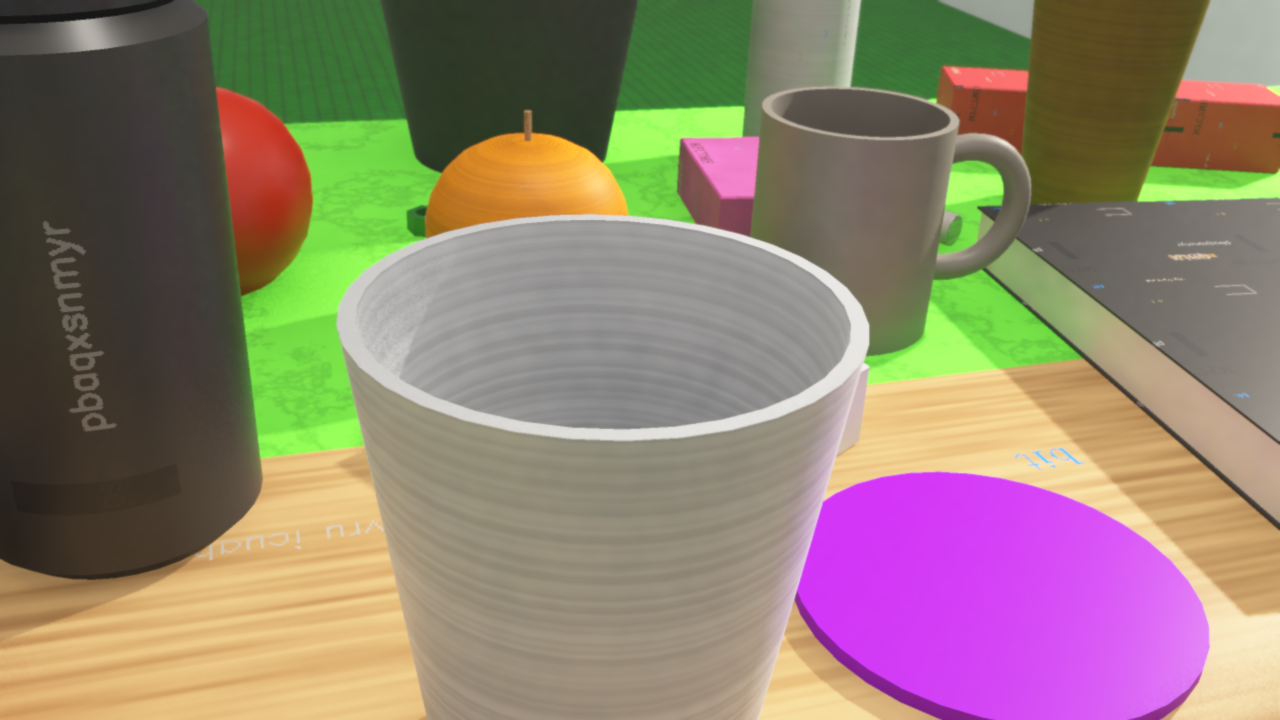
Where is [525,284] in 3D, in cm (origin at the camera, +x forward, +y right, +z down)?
(24.2, -2.3, -1.5)

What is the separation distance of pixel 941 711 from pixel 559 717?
0.349 feet

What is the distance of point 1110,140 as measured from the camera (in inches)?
21.25

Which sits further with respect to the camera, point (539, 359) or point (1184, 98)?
point (1184, 98)

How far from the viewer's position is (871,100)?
1.476ft

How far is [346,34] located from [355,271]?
374.2 cm

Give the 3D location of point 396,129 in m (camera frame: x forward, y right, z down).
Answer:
(0.652, -0.133, -0.125)

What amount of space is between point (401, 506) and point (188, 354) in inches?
4.58

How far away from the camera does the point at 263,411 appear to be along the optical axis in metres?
0.38

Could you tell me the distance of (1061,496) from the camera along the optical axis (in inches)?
13.49

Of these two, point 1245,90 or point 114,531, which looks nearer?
point 114,531

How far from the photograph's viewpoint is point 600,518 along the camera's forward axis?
0.17 metres

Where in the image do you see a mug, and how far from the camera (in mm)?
(876, 197), 400 mm

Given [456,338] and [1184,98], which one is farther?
[1184,98]

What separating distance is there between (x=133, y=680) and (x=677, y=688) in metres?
0.14

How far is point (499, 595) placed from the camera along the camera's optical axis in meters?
0.19

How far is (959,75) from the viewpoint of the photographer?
658mm

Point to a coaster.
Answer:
[999,602]

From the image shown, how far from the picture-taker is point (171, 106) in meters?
0.26
